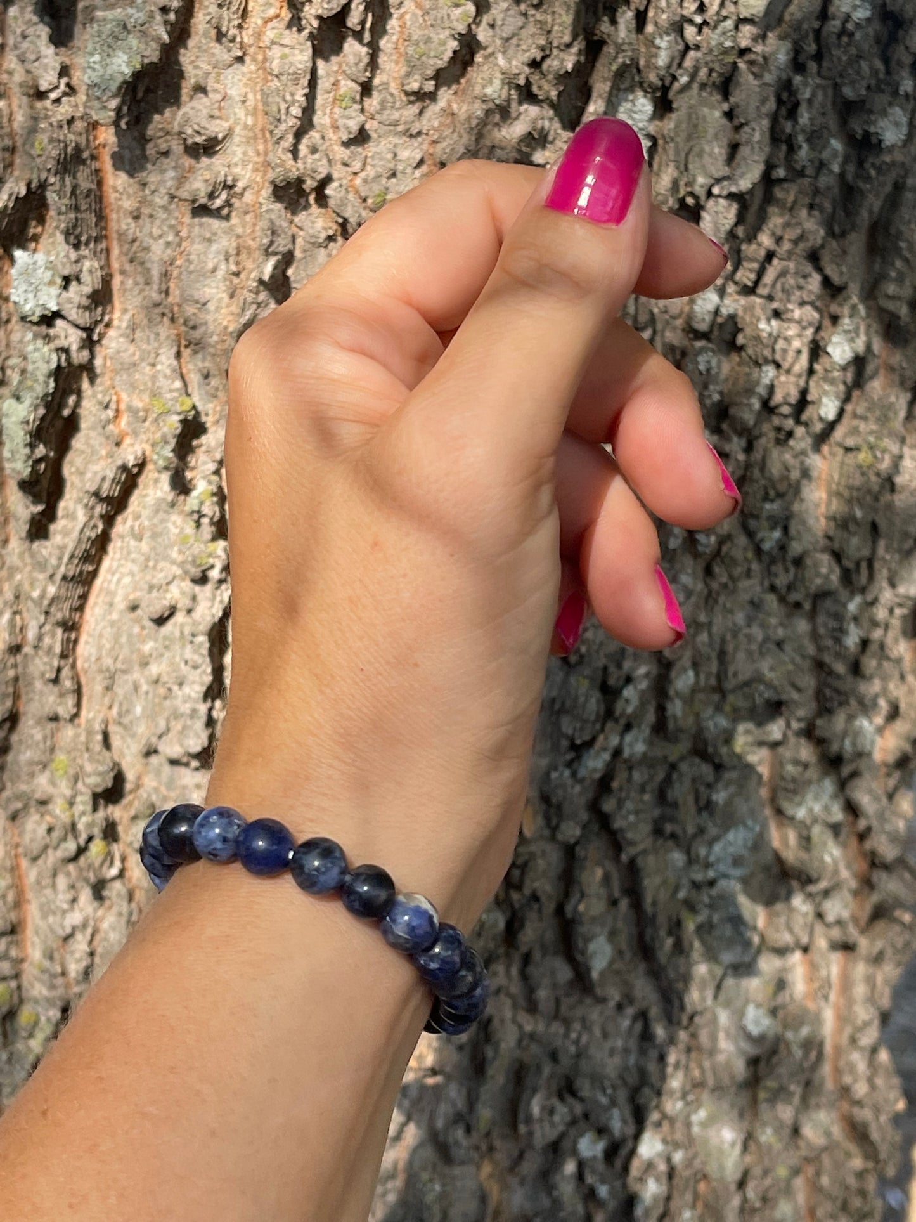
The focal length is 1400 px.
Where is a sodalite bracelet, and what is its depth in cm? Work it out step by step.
Location: (326, 879)
Edge pixels: (158, 810), (487, 981)
Size in pixels = √((487 − 158)² + (981 − 810)²) = 371 px
Physical size ≈ 6.6 cm
Distance = focal length × physical size / size in pixels = 1400 × 6.6 / 371 = 24.9 cm
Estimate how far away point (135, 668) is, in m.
0.338
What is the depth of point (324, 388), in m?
0.269
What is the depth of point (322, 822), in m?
0.254
